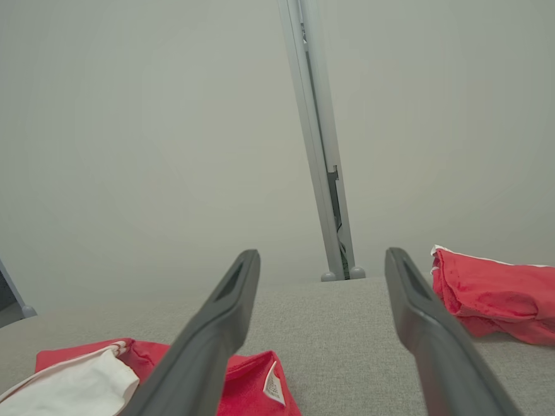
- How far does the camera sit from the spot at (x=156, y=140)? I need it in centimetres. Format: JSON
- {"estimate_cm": 75.6}
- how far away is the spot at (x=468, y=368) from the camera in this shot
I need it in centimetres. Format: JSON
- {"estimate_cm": 5.7}
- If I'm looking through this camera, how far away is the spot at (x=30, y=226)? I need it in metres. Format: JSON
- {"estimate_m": 0.897}
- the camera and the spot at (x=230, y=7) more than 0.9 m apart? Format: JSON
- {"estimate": false}
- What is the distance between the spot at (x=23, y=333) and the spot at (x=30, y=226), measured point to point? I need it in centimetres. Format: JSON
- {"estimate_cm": 41.4}
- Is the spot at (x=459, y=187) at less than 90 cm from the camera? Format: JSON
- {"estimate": true}
